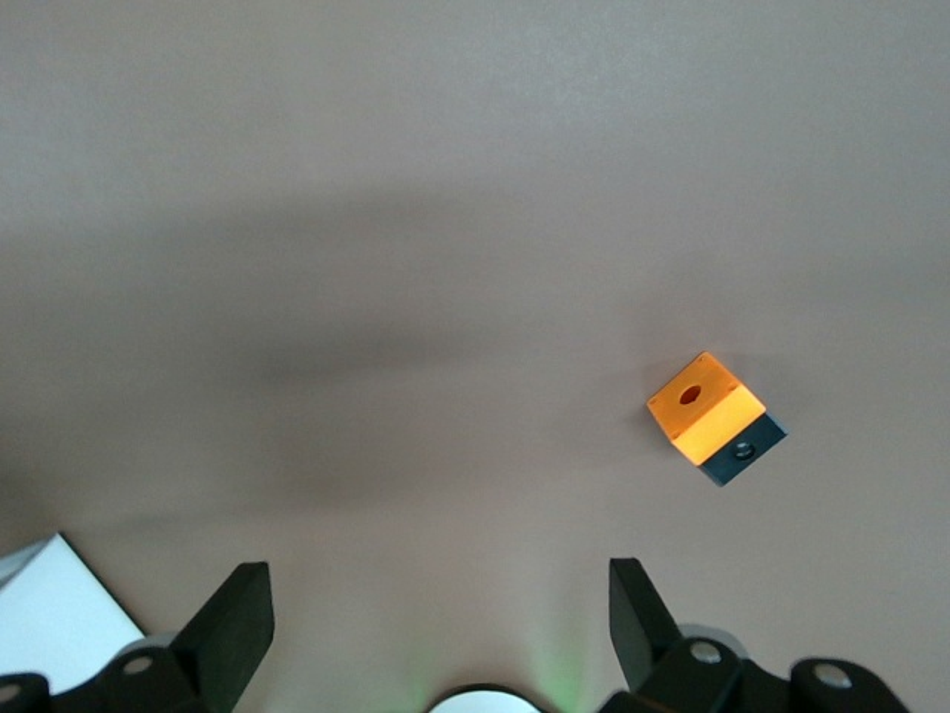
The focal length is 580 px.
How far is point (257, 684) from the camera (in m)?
0.648
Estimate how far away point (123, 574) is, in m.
0.586
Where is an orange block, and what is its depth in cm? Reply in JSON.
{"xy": [704, 407], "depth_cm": 45.7}
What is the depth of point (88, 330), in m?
0.491
